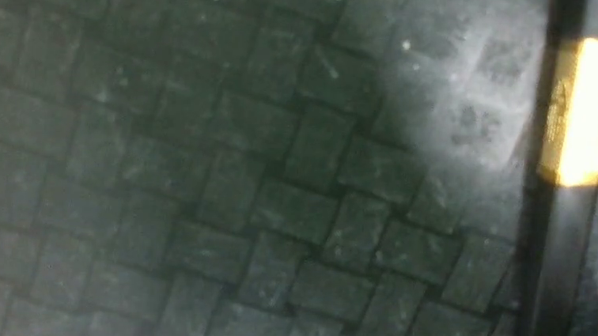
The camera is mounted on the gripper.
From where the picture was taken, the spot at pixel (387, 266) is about 11.9 cm away.
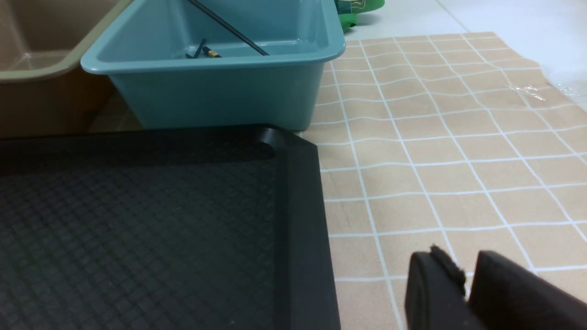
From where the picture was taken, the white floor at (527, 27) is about 59.3 cm away.
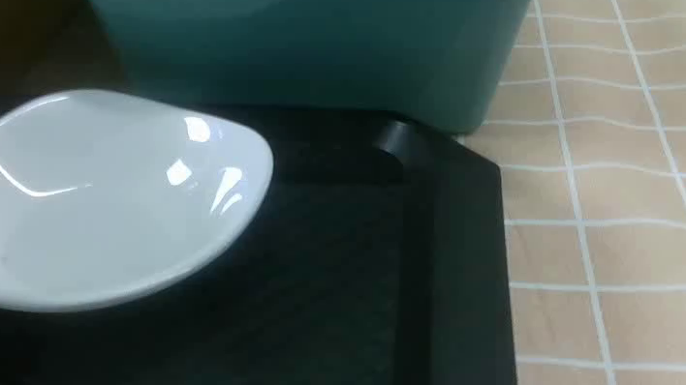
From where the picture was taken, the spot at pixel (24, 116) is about 37.6 cm away.
